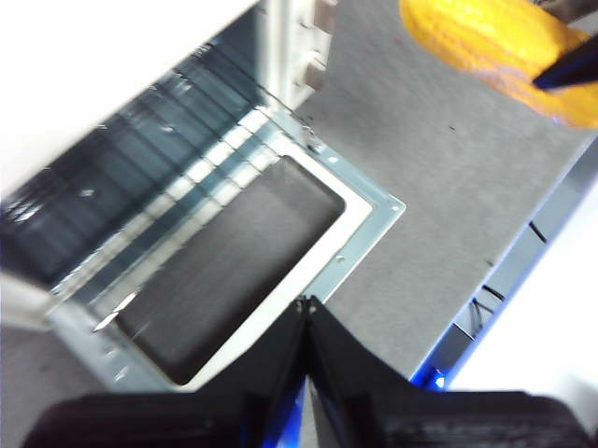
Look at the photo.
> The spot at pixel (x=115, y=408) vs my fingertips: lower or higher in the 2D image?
Lower.
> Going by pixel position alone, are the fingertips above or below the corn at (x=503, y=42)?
Below.
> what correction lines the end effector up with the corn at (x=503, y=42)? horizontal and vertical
8.7 cm right, 8.1 cm up.
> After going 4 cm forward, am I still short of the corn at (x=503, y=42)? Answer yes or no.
Yes.
